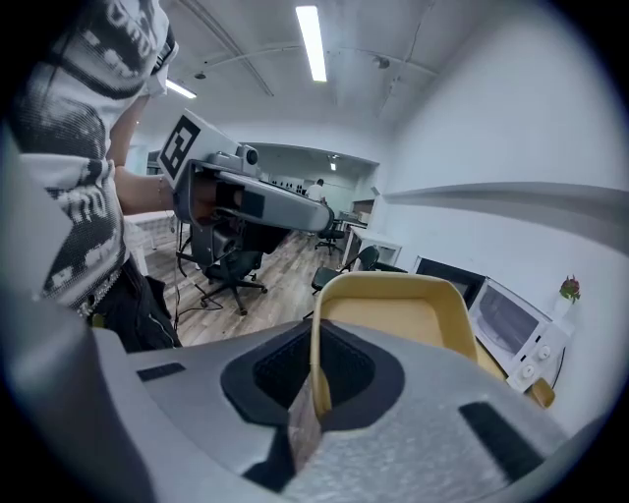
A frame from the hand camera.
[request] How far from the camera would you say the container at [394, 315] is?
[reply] 0.138 m
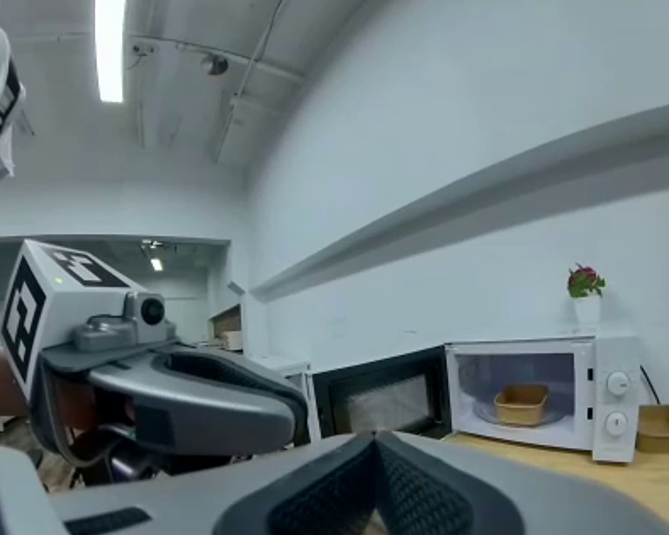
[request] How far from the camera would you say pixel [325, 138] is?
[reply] 1.605 m
